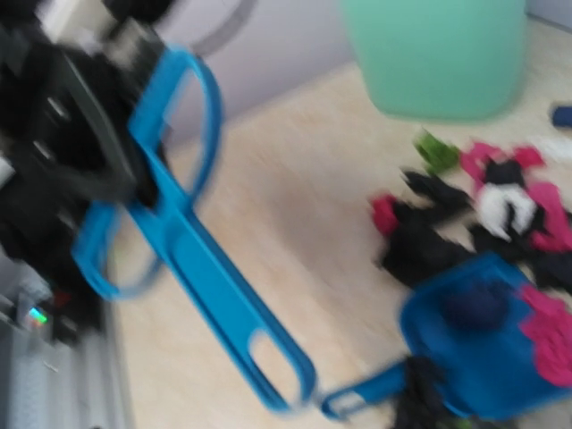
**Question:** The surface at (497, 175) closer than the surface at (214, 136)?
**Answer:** No.

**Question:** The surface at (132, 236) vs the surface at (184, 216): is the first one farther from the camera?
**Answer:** Yes.

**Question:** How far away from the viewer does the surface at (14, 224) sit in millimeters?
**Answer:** 410 millimetres.

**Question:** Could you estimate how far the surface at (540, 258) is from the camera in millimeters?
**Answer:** 318 millimetres.

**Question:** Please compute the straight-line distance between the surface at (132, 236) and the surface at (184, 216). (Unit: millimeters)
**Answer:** 422 millimetres.

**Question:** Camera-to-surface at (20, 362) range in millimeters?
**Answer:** 445 millimetres.

